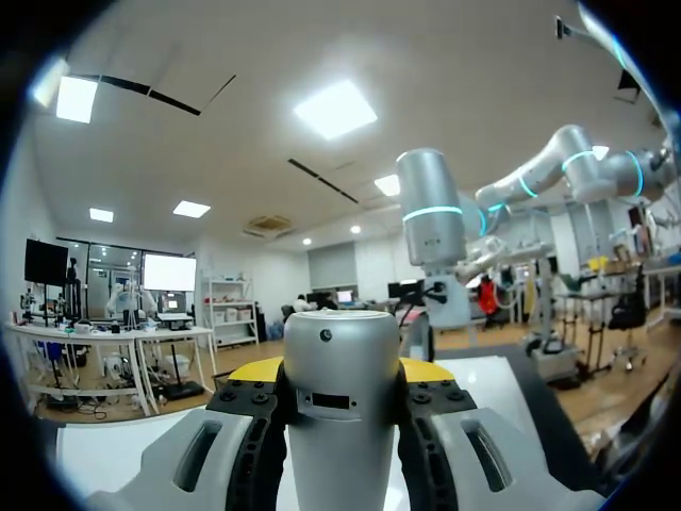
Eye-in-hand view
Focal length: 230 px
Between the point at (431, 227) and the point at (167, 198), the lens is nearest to the point at (431, 227).
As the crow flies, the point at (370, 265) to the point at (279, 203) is 2.9 m.
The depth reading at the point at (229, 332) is 4.4 m.
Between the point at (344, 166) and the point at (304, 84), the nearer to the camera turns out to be the point at (304, 84).
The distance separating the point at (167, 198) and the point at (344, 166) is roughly 2.8 m.
